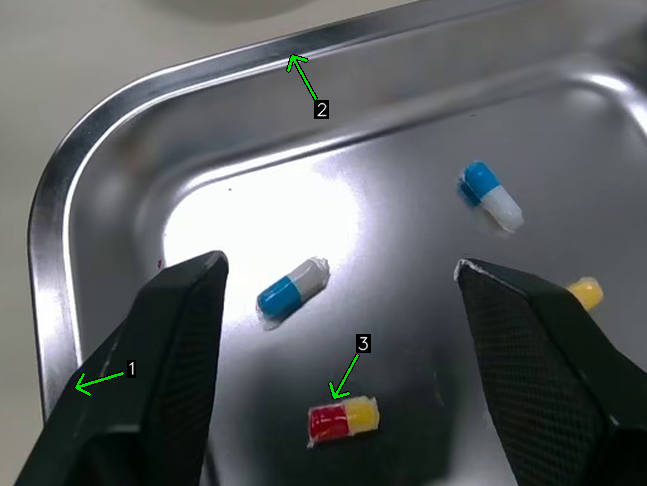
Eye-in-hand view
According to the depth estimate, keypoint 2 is 13.9 centimeters from the camera.
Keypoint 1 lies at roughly 6.1 centimeters from the camera.
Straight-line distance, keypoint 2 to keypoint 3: 9.8 centimeters.
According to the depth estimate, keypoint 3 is 13.2 centimeters from the camera.
